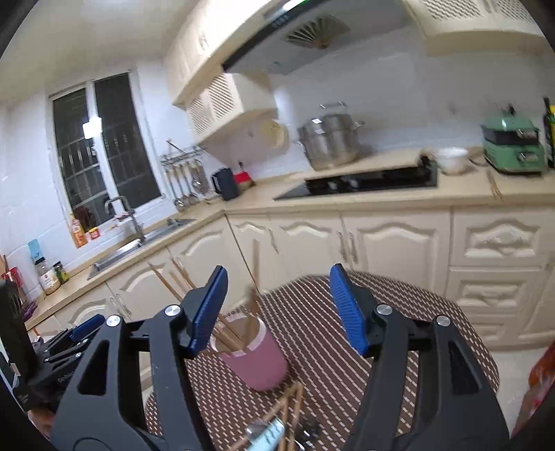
the point at (322, 137) depth: 91.5 cm
estimated depth of the point at (187, 113): 167.3 cm
further back: the point at (305, 52) or the point at (453, 186): the point at (305, 52)
further back: the point at (458, 190) or the point at (192, 174): the point at (192, 174)
